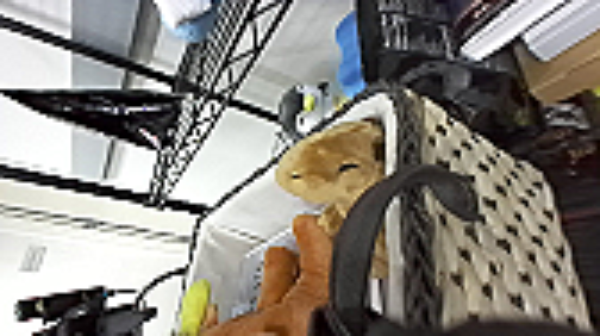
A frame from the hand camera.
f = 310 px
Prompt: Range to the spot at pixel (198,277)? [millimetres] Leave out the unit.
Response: 422

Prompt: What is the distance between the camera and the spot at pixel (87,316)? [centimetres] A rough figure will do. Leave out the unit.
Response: 43

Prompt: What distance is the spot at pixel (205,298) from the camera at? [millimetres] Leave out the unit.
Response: 406

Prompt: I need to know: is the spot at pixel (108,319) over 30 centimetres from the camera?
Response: yes

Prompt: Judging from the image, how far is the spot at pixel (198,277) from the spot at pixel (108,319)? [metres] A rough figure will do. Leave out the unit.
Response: 0.14

